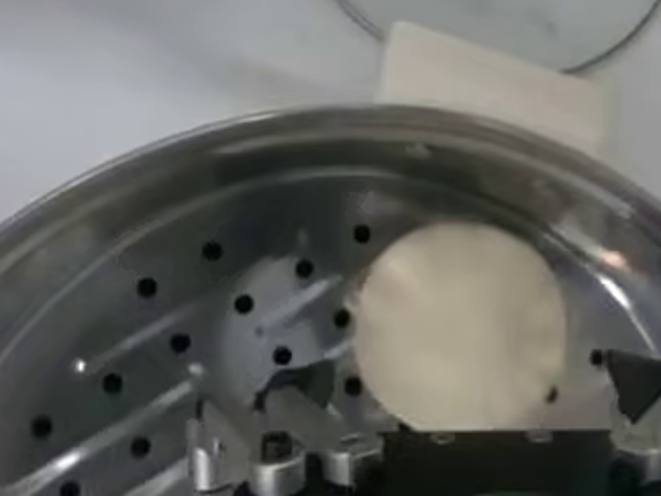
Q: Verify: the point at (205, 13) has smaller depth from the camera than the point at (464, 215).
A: No.
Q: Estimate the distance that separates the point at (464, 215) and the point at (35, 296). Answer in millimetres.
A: About 144 millimeters.
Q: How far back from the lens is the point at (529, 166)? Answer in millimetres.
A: About 214 millimeters.
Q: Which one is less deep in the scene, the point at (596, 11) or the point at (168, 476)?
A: The point at (168, 476).
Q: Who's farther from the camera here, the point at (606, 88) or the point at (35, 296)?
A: The point at (606, 88).
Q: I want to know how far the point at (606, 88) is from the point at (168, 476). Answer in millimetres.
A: About 345 millimeters.
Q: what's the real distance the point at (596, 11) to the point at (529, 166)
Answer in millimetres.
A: About 271 millimeters.
